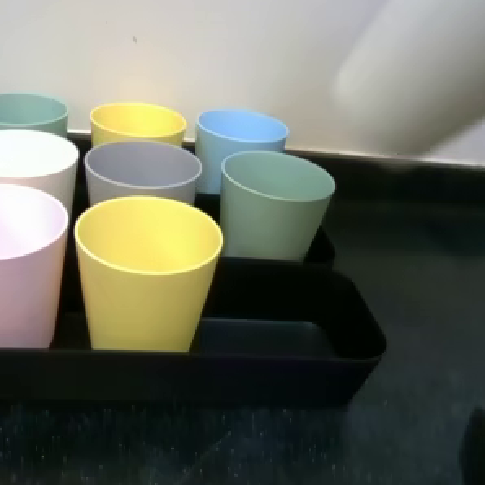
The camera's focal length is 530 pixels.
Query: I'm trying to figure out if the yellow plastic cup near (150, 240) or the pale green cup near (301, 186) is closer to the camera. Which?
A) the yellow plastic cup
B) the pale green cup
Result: A
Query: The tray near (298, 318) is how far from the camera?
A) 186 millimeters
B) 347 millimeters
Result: B
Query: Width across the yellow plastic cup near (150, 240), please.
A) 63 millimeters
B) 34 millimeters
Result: A
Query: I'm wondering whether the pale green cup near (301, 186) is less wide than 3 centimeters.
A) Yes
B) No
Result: B
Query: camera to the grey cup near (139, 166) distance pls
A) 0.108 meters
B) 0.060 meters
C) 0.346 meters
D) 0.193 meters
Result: C
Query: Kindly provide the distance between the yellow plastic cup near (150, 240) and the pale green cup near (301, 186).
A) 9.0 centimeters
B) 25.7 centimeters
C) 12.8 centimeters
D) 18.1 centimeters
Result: C
